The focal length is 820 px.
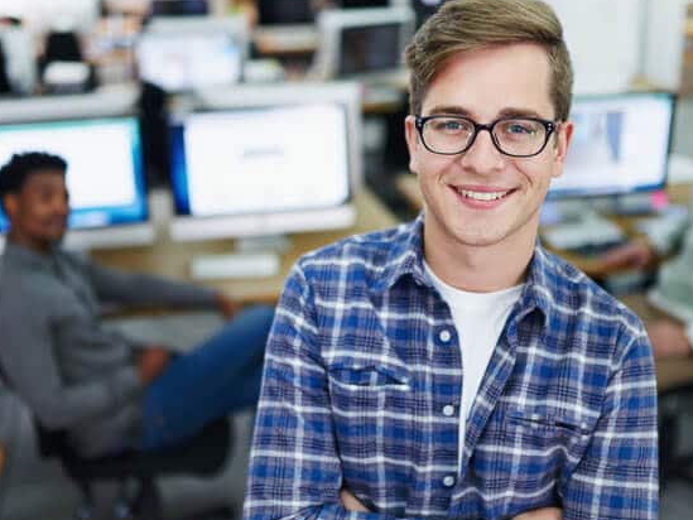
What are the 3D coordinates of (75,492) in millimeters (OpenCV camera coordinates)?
(-929, 797, 2762)

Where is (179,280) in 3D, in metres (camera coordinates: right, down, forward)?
(-0.52, 0.06, 2.52)

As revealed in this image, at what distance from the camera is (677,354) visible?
2.39 meters

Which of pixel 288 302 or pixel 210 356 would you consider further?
pixel 210 356

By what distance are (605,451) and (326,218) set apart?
5.94 feet

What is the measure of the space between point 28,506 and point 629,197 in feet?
7.89

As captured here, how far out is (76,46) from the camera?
5472mm

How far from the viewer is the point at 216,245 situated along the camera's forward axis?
9.21 ft

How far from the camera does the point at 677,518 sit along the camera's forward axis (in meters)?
2.60

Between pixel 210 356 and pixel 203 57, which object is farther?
pixel 203 57

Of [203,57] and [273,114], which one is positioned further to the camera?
[203,57]

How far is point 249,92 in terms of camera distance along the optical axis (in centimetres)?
289

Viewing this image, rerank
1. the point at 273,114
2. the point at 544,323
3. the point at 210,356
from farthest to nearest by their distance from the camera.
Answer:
the point at 273,114
the point at 210,356
the point at 544,323

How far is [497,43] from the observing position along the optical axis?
1.02 m

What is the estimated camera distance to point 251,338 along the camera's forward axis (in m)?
2.21

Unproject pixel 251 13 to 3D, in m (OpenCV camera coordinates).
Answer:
(-0.95, -2.47, 8.22)

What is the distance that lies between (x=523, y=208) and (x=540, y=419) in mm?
299

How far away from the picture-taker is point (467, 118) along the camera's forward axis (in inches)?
40.8

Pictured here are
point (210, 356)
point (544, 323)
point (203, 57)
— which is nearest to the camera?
point (544, 323)

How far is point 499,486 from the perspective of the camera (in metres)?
1.15

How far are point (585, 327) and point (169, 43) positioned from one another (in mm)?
4550

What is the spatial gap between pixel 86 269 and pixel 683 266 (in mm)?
1792

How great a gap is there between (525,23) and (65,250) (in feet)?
5.27
